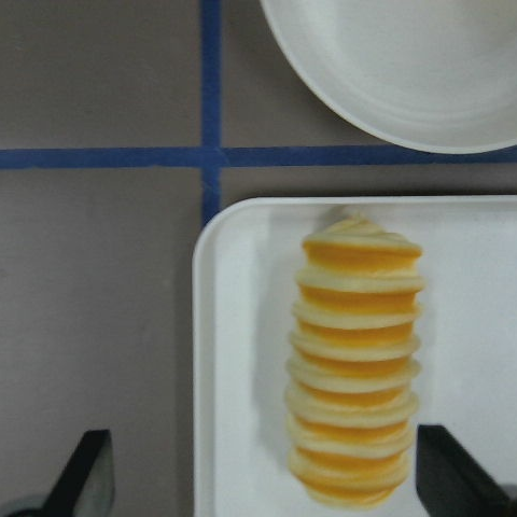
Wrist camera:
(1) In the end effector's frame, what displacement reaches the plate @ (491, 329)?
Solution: It's 12.9 cm right, 1.0 cm up and 10.7 cm forward.
